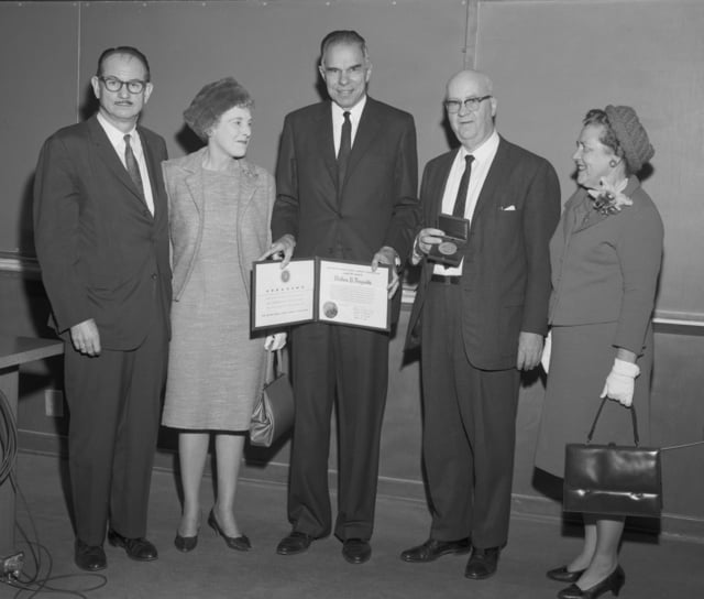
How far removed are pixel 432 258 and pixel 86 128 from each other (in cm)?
150

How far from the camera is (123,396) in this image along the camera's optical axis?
13.0 feet

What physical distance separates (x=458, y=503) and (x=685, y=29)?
8.00ft

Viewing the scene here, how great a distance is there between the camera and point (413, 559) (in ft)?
13.7

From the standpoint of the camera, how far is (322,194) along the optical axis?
4.08 m

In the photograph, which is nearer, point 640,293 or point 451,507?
point 640,293

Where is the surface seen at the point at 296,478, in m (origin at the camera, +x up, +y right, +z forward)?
(-0.80, -0.25, 4.26)

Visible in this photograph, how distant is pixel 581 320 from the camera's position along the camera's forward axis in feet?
12.1

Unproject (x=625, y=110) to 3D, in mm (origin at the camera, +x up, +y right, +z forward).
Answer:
(715, 1037, 3600)

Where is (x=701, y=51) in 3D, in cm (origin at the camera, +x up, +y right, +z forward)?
(116, 163, 444)

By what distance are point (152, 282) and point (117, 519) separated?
1056 millimetres

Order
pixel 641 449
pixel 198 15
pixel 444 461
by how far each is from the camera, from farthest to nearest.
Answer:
pixel 198 15, pixel 444 461, pixel 641 449

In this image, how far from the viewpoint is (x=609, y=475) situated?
3.46 meters

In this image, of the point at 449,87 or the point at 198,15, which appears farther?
the point at 198,15

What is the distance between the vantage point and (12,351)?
353 cm

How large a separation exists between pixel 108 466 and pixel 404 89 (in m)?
2.36

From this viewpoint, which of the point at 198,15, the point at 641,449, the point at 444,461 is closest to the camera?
the point at 641,449

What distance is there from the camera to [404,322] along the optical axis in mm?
5074

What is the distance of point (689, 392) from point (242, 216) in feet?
7.70

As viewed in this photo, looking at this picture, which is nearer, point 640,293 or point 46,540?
point 640,293

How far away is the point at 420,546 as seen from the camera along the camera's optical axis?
422 centimetres

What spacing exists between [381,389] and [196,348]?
2.70 feet

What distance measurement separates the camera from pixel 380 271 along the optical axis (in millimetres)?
3938
